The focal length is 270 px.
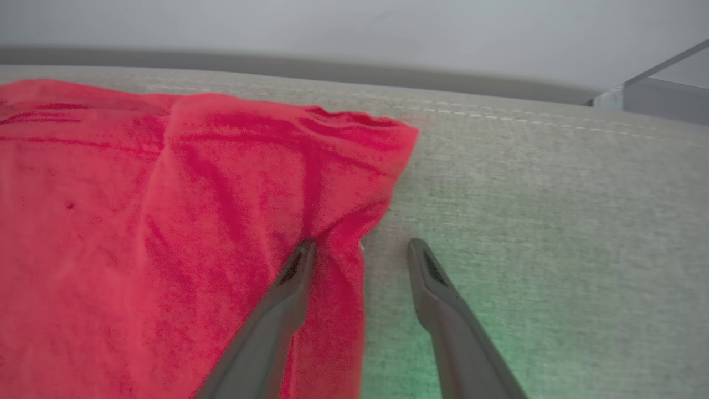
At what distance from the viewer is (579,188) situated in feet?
0.407

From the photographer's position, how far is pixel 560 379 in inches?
4.17

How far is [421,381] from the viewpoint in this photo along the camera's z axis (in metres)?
0.106

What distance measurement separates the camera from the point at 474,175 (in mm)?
126

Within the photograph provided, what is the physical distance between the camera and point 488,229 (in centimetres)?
12.1

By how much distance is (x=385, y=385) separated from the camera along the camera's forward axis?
0.105m

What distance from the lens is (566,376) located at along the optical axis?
10.6 cm
